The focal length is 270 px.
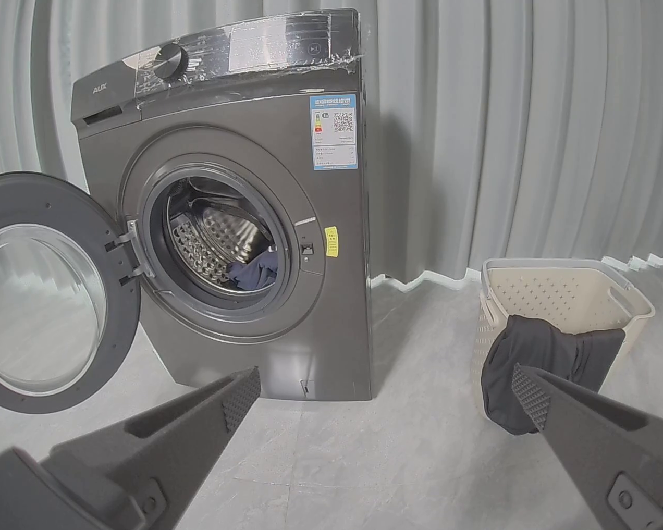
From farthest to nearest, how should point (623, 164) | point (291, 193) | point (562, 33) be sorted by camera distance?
point (623, 164) > point (562, 33) > point (291, 193)

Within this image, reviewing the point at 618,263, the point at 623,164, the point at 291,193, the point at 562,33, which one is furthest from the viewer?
the point at 618,263

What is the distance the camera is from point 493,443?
0.518 metres

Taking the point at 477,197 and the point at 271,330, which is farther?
the point at 477,197

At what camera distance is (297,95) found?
0.346m

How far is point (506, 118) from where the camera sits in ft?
2.509

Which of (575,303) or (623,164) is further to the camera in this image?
(623,164)

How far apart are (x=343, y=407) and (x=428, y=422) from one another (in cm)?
22.5

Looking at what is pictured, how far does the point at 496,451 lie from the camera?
499mm

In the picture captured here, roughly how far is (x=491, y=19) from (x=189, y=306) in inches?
51.34

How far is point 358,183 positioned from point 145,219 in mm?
431

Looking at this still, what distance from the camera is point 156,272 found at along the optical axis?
1.865ft

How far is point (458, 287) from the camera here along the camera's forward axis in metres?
1.097

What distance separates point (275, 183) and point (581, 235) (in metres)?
1.431

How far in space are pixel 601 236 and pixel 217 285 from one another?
1.636m

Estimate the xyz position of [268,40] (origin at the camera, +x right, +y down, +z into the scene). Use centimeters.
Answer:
(-10.4, -31.4, 30.9)

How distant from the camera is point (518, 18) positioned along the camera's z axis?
550 millimetres

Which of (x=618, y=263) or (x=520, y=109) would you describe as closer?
(x=520, y=109)

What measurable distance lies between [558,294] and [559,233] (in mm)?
617

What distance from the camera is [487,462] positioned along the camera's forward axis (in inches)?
19.04

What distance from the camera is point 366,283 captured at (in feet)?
1.624

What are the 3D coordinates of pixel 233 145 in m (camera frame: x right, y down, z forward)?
(-0.164, -0.187, 0.406)

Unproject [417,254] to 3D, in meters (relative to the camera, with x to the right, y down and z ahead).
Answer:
(0.356, -0.040, 1.089)
